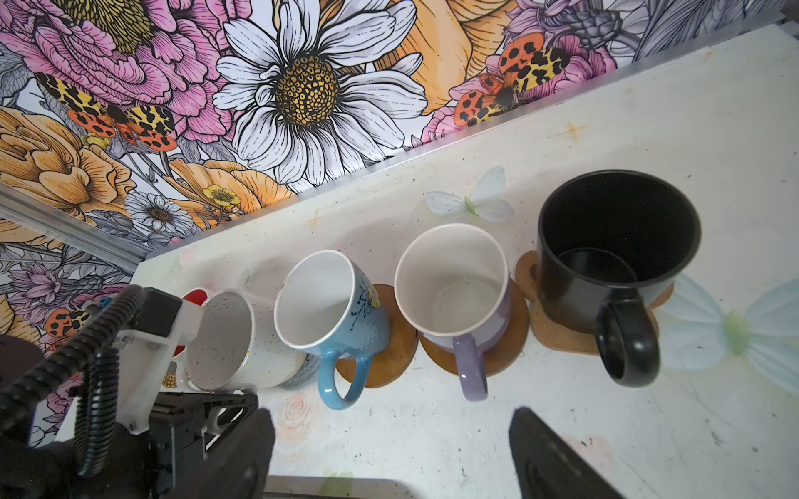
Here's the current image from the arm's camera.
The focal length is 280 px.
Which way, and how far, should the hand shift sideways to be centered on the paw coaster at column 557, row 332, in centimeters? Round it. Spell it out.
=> Right fifteen centimetres
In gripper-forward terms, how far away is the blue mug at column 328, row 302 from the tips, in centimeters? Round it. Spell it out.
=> Eighteen centimetres
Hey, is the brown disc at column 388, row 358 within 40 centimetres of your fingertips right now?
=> Yes
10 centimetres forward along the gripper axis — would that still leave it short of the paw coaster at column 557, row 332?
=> Yes
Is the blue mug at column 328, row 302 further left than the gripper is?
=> Yes
